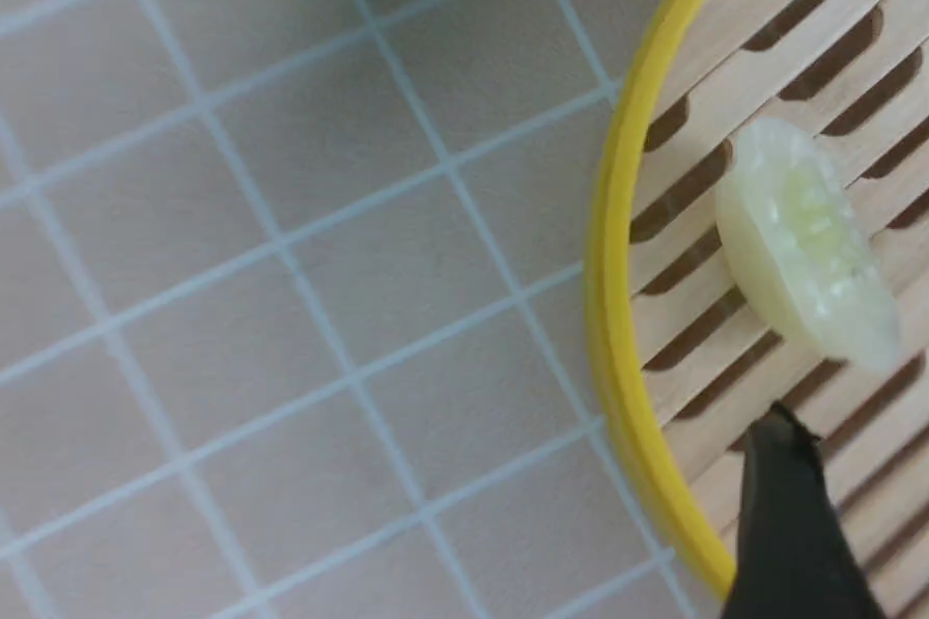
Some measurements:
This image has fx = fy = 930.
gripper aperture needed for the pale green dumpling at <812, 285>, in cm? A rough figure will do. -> ~3 centimeters
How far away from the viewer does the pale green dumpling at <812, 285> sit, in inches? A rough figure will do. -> ~8 inches
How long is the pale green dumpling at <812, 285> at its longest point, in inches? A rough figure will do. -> ~2 inches
